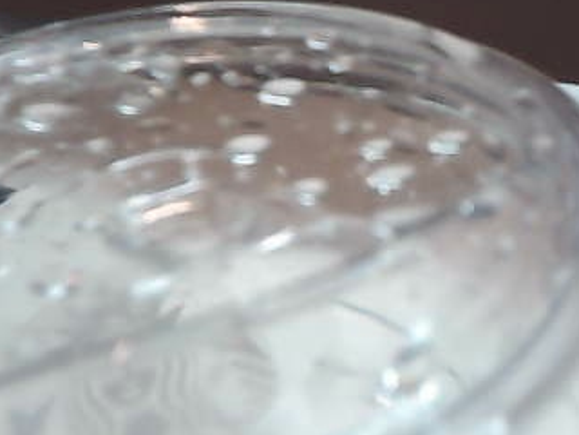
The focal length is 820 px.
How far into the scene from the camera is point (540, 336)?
0.840 ft

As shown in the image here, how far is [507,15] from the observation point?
31.7cm

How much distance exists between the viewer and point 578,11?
0.994 ft

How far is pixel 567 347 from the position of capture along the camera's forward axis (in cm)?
25.0

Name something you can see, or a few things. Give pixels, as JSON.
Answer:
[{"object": "crinkled lid", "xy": [165, 269]}]

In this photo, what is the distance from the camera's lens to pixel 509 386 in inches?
9.50
